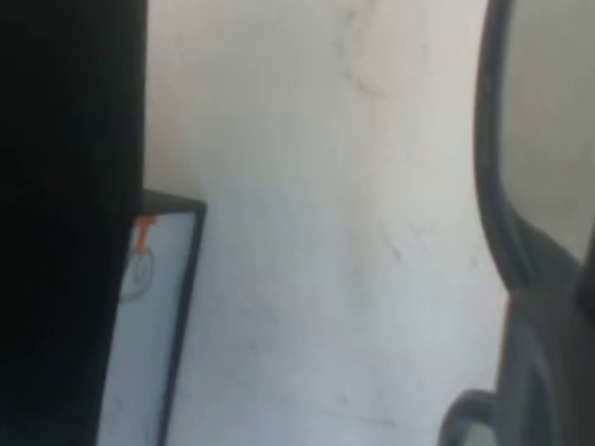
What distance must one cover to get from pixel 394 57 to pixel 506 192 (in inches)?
1.47

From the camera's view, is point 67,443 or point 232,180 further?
point 232,180

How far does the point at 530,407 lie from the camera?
116mm

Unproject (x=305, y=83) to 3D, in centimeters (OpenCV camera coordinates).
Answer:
(0.2, -3.1, 21.6)

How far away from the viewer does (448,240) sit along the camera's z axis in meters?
0.21

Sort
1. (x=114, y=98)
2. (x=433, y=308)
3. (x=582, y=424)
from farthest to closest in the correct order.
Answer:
(x=433, y=308) > (x=114, y=98) > (x=582, y=424)

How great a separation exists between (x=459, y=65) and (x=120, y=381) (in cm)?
9.6

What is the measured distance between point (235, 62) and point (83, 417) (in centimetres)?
8.5

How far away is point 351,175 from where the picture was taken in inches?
8.43

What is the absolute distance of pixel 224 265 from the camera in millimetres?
222

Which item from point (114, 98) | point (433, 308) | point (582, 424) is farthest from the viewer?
point (433, 308)

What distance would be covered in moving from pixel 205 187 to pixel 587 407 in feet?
0.47

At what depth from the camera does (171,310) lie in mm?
215

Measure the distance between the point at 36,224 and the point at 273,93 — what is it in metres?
0.06

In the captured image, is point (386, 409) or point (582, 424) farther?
point (386, 409)

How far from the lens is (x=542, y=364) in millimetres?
110

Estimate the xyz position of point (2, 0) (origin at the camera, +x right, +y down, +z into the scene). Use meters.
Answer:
(-0.055, -0.042, 0.178)

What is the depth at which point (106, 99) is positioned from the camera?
0.580 feet

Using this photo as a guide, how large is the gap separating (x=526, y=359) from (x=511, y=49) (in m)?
0.10

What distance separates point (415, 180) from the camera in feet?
0.69

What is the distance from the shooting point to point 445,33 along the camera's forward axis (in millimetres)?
208

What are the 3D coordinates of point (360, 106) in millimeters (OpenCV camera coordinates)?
(14, -25, 213)

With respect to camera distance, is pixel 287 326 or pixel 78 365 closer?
pixel 78 365
